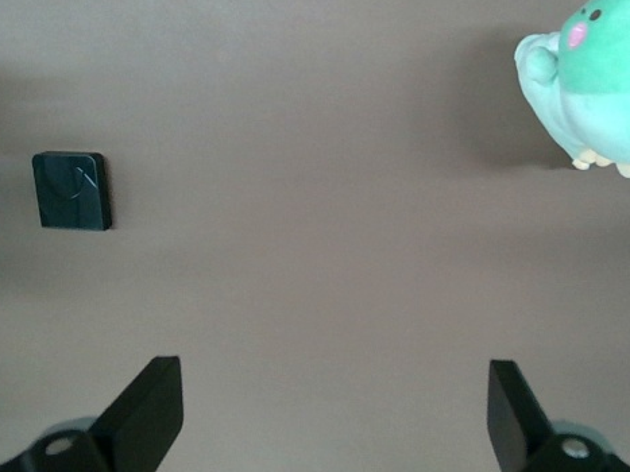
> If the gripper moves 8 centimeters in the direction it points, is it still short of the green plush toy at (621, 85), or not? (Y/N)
Y
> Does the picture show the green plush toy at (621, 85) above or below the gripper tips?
In the picture, the green plush toy at (621, 85) is above the gripper tips.
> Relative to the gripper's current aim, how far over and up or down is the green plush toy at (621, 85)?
Move 16.7 centimeters right and 10.1 centimeters up.
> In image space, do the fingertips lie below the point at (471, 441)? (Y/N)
N.
